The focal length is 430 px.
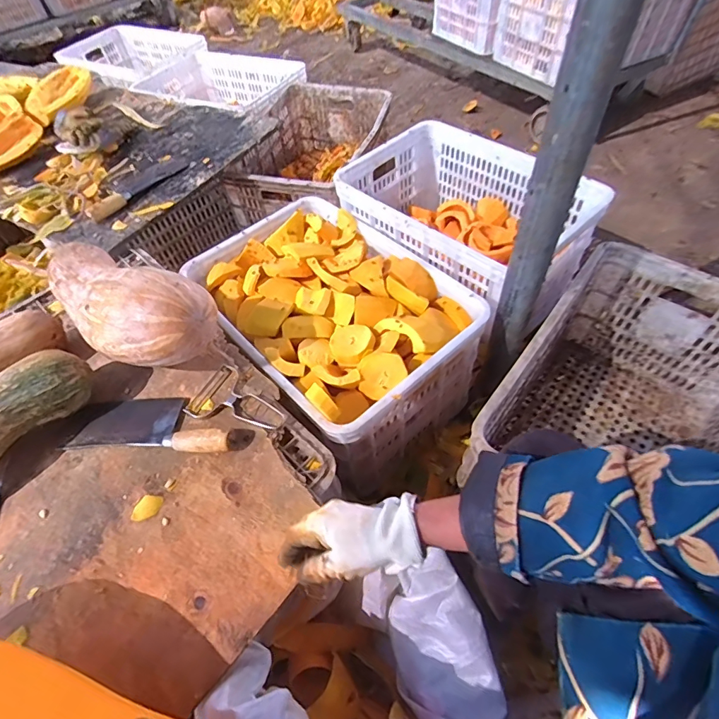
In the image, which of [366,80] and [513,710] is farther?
[366,80]

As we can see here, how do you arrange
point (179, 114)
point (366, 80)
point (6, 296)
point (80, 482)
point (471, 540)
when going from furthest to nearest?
1. point (366, 80)
2. point (179, 114)
3. point (6, 296)
4. point (80, 482)
5. point (471, 540)

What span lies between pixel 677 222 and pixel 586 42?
3.643ft

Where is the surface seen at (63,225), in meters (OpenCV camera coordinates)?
(-0.619, -0.280, 0.902)

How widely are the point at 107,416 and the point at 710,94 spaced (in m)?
2.265

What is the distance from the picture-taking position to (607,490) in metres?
0.331

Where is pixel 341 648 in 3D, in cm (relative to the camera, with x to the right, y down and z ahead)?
(-2.5, 39.8, 59.5)

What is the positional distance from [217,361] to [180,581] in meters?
0.309

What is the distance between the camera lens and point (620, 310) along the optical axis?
0.880 meters

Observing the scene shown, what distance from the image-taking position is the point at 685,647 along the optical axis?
354 mm

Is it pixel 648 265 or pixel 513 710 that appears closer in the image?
pixel 513 710

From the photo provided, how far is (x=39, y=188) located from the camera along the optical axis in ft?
3.202

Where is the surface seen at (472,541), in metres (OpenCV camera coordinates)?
(0.100, 0.160, 0.378)

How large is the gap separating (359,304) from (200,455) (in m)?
0.351

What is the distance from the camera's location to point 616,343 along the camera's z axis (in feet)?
3.094

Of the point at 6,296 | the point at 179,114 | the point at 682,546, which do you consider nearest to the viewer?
the point at 682,546

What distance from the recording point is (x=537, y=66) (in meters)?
1.401

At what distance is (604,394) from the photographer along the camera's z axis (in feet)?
3.003

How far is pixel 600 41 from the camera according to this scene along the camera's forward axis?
425mm

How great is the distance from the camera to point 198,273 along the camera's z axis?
2.847 ft

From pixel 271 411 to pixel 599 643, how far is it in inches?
17.59

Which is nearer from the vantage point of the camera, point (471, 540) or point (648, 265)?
point (471, 540)

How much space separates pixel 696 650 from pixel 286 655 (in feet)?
1.509
